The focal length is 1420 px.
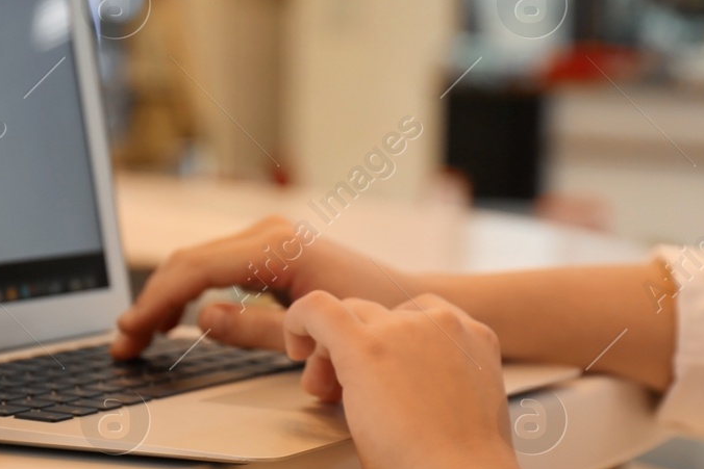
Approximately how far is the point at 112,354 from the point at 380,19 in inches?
254

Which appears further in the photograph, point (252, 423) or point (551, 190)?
point (551, 190)

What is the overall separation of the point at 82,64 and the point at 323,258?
226 mm

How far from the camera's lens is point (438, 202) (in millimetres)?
2835

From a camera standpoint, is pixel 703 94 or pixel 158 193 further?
pixel 703 94

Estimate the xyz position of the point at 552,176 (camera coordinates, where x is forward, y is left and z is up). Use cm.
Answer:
(648, -91, 27)

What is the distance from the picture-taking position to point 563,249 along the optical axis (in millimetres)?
1598

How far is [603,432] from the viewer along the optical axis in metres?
0.88

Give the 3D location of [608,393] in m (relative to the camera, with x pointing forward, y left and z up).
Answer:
(0.90, -0.16, -0.10)

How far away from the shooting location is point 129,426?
0.69 meters

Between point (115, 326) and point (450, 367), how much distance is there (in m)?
0.35

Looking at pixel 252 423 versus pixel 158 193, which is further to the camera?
pixel 158 193

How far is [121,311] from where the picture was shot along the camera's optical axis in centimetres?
100

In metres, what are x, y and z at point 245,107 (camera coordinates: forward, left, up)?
(8.31, 0.63, 0.75)

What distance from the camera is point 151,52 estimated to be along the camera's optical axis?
30.2ft

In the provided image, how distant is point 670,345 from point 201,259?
32cm

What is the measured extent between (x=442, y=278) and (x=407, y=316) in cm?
23

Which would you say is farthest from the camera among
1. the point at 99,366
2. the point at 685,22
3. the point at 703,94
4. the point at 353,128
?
the point at 685,22

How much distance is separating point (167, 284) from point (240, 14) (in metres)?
7.56

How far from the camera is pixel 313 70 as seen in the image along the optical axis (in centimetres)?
769

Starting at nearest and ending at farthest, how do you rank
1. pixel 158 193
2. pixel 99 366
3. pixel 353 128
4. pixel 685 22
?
pixel 99 366
pixel 158 193
pixel 353 128
pixel 685 22

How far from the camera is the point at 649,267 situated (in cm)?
102

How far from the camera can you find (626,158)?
634 centimetres
